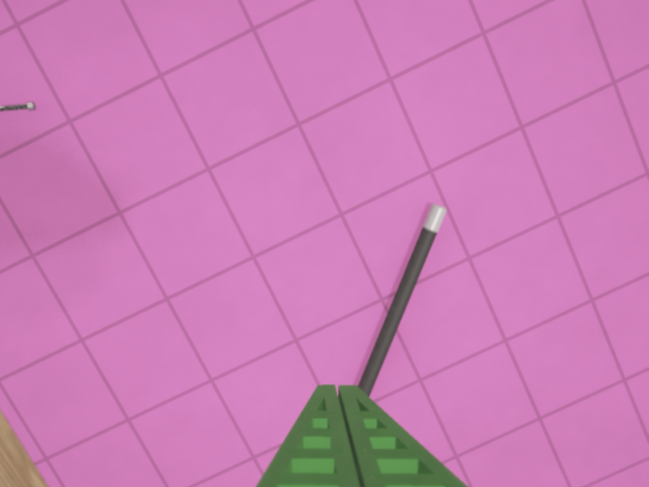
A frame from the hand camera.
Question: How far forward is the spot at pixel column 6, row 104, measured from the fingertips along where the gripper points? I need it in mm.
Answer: About 192mm

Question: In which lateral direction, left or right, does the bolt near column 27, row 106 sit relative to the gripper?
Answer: Left

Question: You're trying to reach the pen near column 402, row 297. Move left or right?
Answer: Right

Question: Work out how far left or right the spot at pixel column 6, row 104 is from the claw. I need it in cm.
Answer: Left: 16.0cm

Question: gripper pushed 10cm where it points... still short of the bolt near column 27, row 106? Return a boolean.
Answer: True

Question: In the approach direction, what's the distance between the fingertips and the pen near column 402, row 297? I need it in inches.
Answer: About 7.3in

